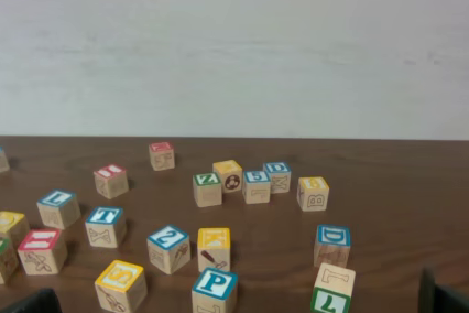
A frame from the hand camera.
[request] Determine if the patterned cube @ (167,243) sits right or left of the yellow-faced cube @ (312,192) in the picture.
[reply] left
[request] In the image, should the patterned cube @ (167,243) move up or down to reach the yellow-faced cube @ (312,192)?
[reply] up
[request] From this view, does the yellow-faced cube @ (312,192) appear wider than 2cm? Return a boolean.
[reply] true
